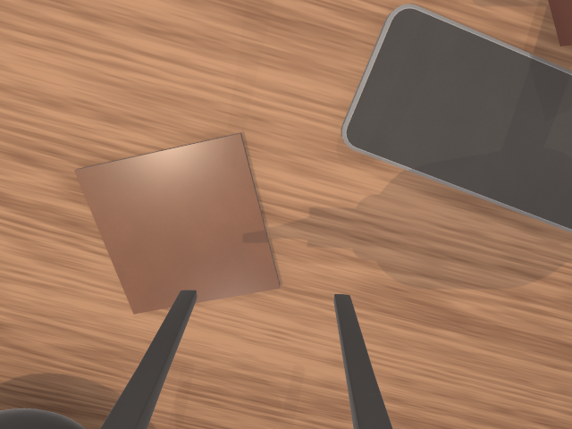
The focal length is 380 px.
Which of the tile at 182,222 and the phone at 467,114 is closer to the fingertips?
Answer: tile
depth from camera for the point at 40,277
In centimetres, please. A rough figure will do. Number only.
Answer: 24
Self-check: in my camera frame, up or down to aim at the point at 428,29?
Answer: up
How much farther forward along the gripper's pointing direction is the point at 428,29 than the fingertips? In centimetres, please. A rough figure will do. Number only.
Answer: 5
